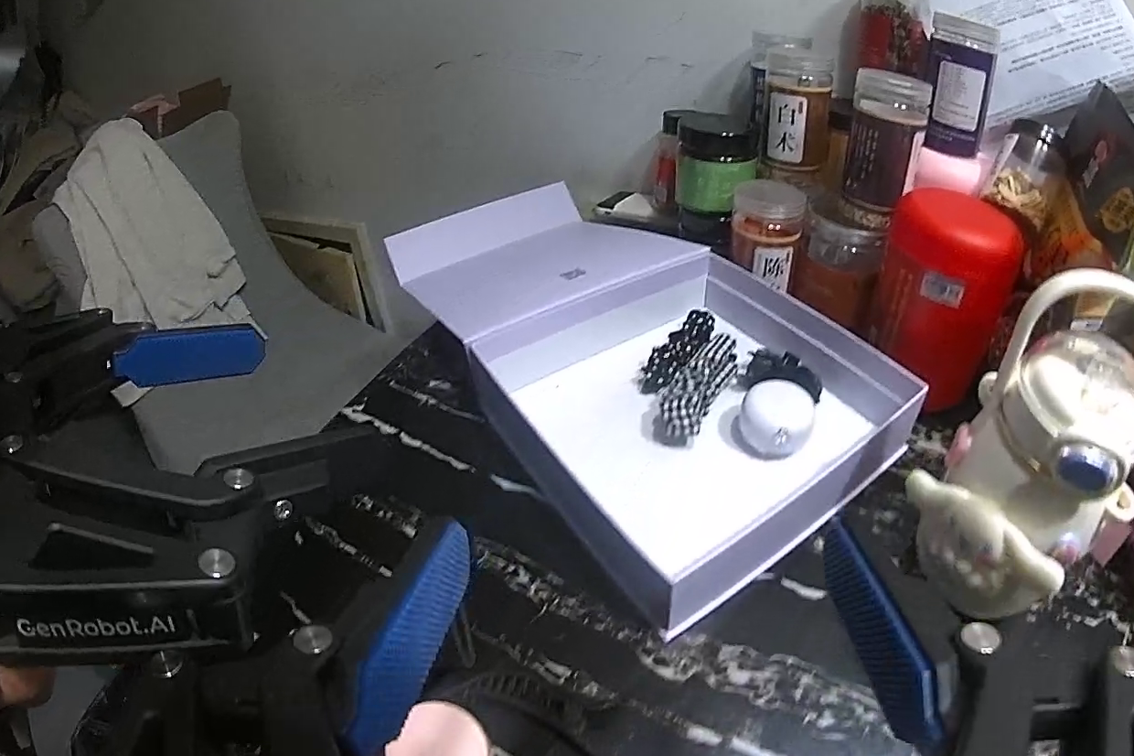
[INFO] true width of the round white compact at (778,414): 4.8 cm
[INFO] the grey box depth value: 43.3 cm
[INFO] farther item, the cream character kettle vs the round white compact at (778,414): the round white compact
